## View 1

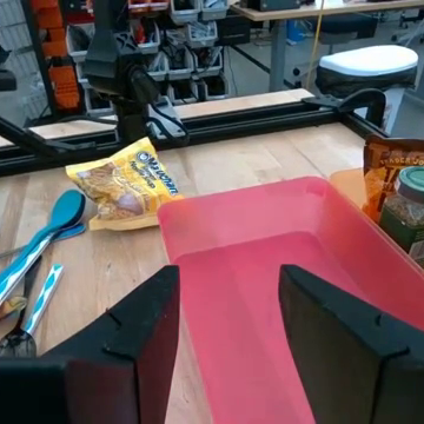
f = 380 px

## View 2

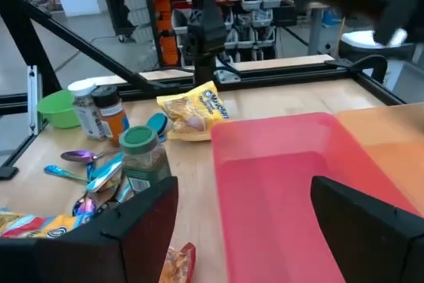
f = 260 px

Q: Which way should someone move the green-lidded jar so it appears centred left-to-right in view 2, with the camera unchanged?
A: Right
